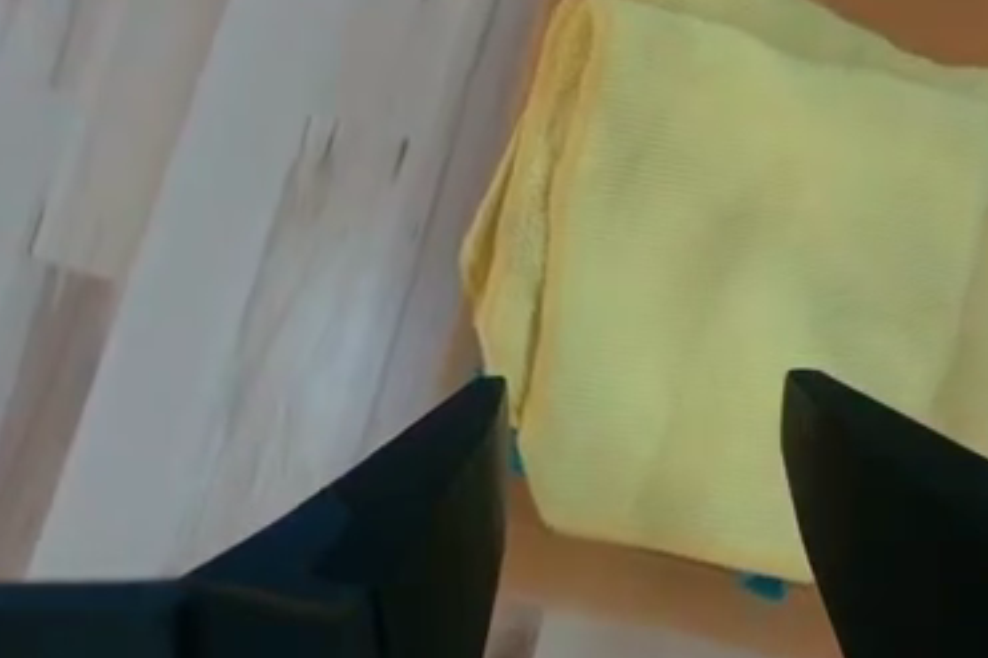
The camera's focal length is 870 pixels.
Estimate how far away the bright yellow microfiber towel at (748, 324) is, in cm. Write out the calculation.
True span ≈ 17.4 cm
Edges: (662, 550), (862, 30)
Apparent span = √((862 - 662)² + (550 - 30)²) = 557 px
Depth = focal length · true span / apparent span = 870 · 17.4 / 557 = 27.2 cm
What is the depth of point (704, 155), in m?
0.265
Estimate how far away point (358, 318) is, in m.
0.305
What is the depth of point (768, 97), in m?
0.266
